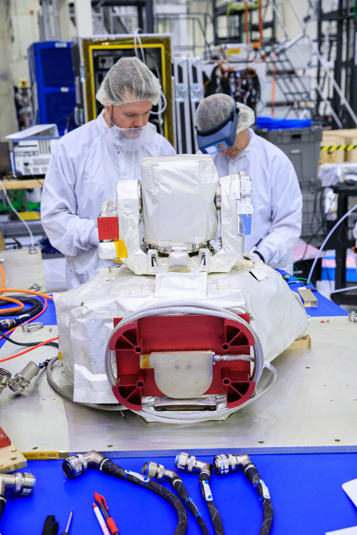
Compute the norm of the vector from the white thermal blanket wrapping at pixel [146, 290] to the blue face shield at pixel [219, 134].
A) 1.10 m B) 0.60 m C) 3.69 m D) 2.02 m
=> A
